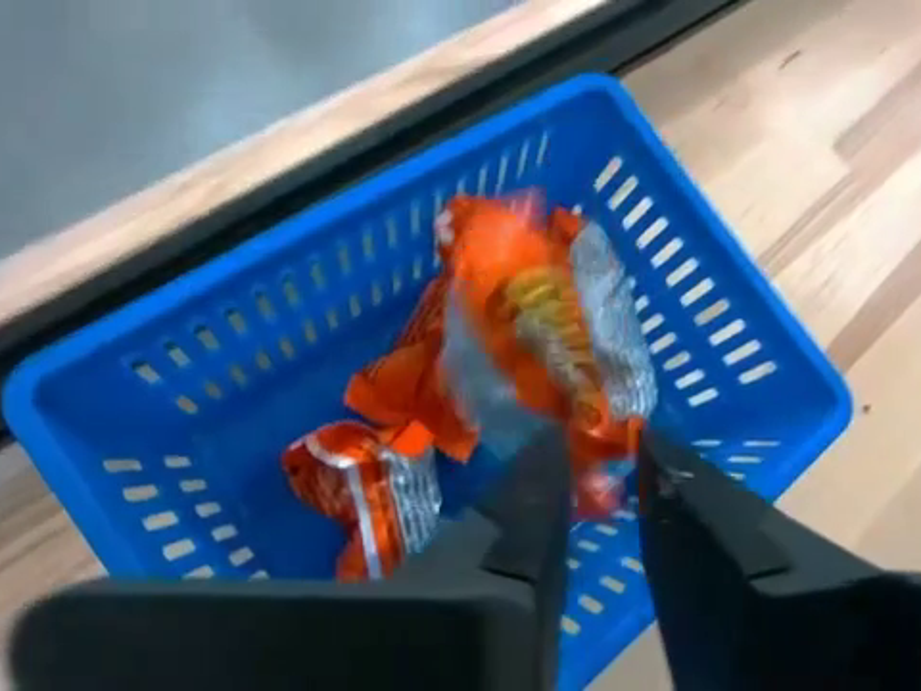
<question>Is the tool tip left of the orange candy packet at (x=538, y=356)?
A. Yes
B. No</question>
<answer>B. No</answer>
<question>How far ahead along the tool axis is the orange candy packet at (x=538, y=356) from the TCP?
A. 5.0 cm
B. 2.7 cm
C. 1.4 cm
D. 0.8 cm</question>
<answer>A. 5.0 cm</answer>
